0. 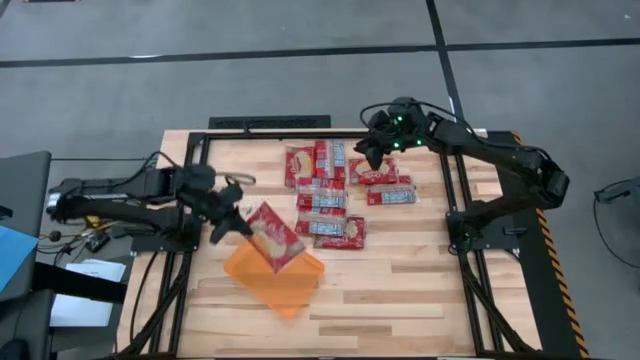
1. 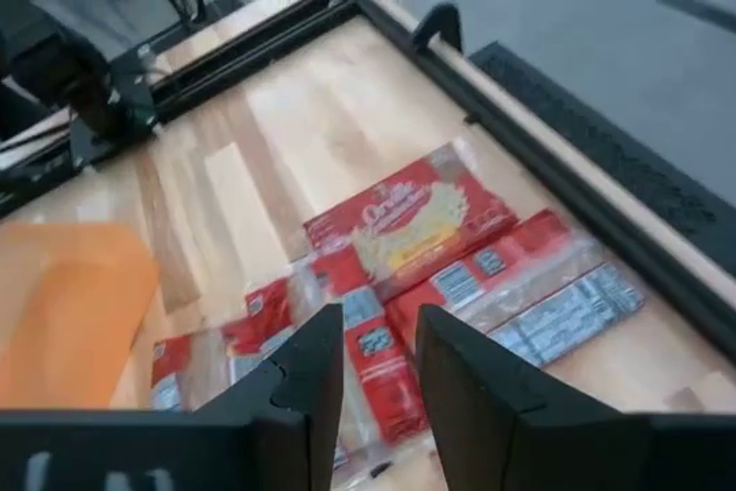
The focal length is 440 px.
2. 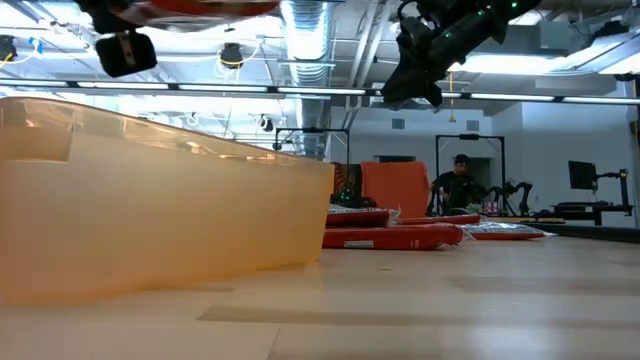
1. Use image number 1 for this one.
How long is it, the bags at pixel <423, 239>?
~15.5cm
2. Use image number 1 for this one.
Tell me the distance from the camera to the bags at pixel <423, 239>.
~37.1cm
